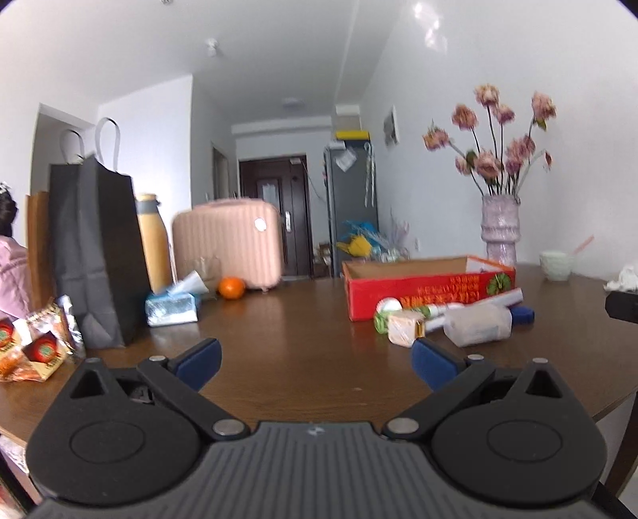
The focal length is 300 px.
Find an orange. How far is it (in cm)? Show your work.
Location: (231, 288)
Opposite edges: (217, 288), (246, 288)
Span in pixels = 246 - 217 = 29 px
Actual span ≈ 7.1 cm
Distance from the camera = focal length * actual span / span in pixels = 300 * 7.1 / 29 = 73.4 cm
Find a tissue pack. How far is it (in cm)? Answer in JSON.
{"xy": [172, 308], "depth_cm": 52.0}
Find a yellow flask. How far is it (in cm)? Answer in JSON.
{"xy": [154, 240], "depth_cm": 76.1}
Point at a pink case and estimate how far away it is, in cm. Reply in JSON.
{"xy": [229, 244], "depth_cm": 75.4}
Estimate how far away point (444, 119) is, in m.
1.433
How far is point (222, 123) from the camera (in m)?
3.863
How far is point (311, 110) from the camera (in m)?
4.062
